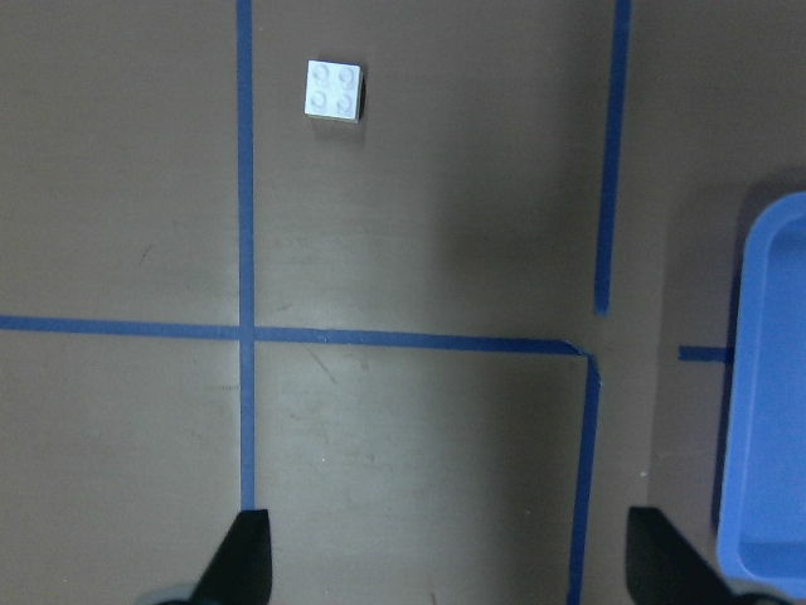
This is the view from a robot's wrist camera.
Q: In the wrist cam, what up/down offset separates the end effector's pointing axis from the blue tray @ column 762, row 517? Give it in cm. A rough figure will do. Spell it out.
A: Twelve centimetres down.
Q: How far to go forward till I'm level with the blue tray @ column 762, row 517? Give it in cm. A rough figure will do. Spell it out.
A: Twenty-four centimetres.
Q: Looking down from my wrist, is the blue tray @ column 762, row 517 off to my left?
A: No.
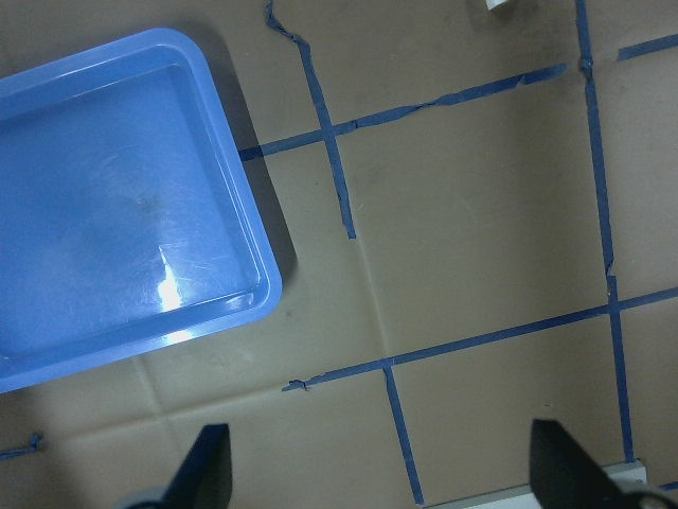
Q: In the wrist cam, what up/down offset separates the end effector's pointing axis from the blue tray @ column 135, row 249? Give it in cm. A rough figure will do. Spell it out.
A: Three centimetres up.
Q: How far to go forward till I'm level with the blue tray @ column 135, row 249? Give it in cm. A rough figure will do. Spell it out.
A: Thirty-two centimetres.
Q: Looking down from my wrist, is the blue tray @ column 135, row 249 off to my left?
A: Yes.
